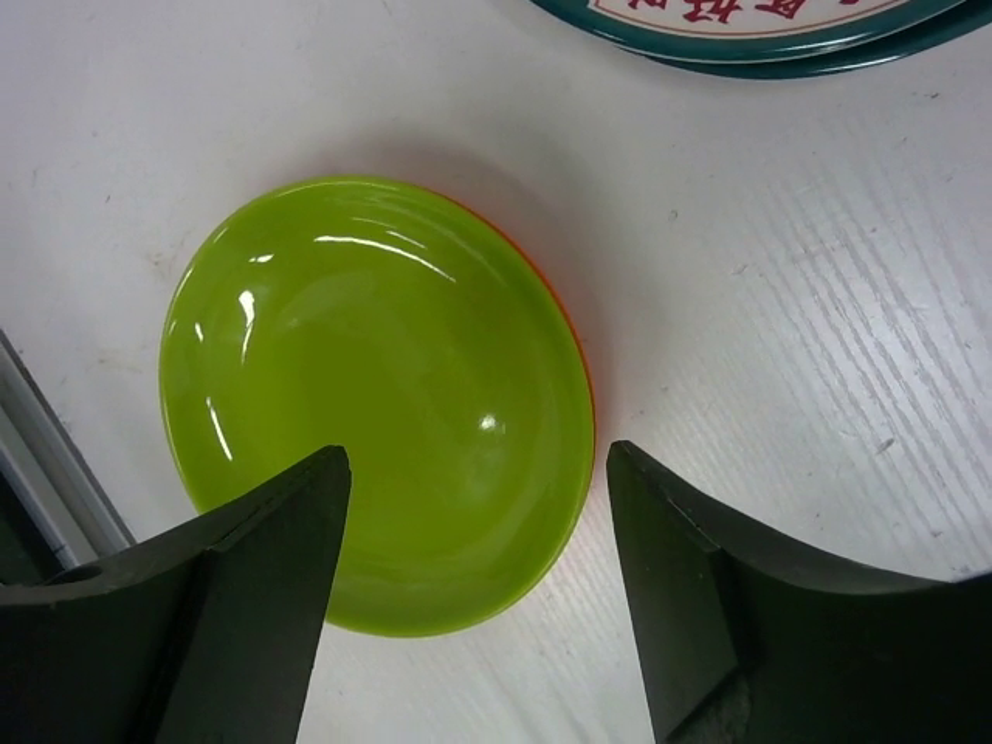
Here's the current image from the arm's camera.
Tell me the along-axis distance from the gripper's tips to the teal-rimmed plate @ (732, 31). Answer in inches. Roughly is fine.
3
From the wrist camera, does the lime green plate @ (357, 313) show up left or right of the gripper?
left
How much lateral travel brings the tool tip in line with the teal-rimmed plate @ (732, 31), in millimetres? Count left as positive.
-58
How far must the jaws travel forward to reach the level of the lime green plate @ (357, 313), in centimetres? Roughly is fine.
6
